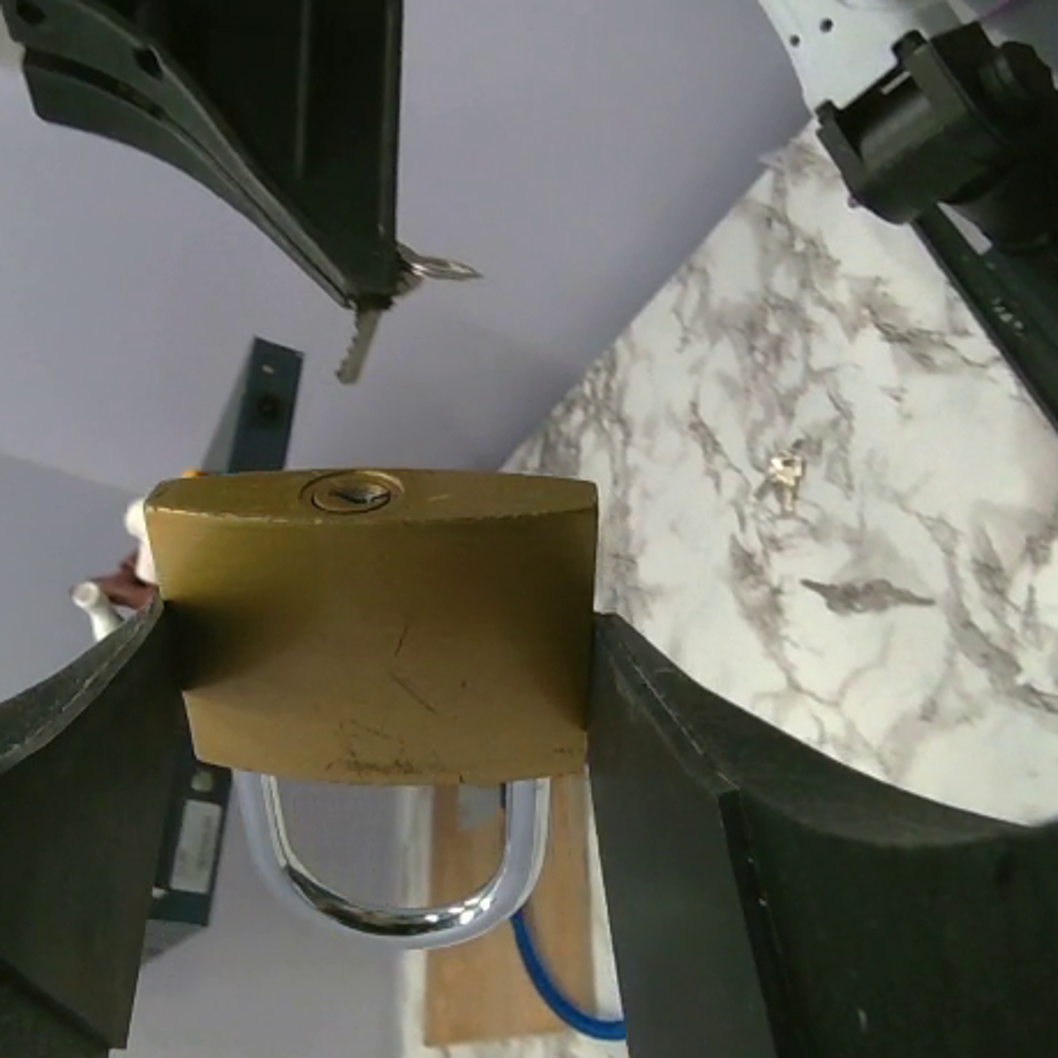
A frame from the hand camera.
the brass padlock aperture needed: 62 mm.
